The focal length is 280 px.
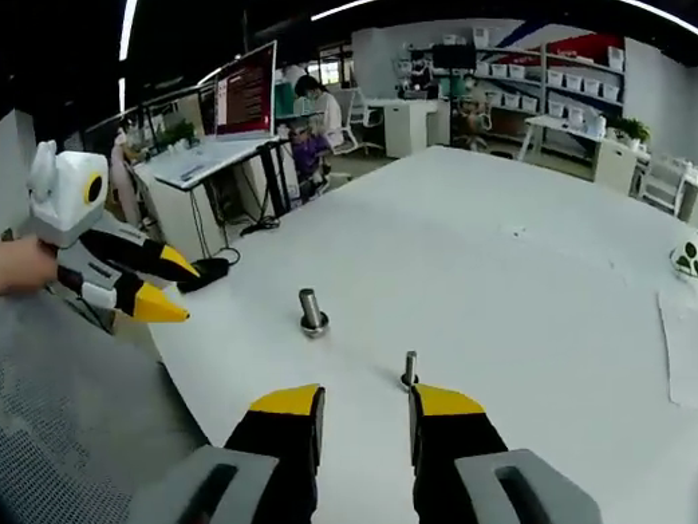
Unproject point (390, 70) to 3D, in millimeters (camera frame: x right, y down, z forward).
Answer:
(892, -4218, 5122)

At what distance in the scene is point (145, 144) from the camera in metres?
3.175

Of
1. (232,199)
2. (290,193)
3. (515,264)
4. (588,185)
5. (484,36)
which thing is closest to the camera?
(515,264)

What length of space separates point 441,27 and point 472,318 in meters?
6.392

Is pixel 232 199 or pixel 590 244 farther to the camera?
pixel 232 199

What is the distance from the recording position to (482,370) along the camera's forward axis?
0.279 meters

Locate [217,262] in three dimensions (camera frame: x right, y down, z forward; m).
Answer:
(-0.254, 0.000, 0.504)

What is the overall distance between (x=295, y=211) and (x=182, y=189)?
28.6cm

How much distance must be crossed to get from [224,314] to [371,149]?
4.082m

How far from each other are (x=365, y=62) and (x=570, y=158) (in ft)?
16.004

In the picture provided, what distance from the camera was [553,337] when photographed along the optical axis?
291 mm

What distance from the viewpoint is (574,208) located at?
0.560 meters

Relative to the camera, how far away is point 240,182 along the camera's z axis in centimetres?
255.1

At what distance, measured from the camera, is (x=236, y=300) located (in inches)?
17.03

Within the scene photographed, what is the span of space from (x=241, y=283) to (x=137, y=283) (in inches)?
11.13

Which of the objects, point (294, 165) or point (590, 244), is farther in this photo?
point (294, 165)

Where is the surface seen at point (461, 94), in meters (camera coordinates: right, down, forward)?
(1.600, -2.405, 3.293)

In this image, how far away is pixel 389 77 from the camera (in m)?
5.210

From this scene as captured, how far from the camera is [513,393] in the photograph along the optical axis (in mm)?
246

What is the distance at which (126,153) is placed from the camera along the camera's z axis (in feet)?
9.286

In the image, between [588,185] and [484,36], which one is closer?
[588,185]

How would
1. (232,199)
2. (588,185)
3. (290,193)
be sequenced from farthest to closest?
(232,199), (290,193), (588,185)

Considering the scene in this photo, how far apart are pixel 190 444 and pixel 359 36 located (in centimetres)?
738.4
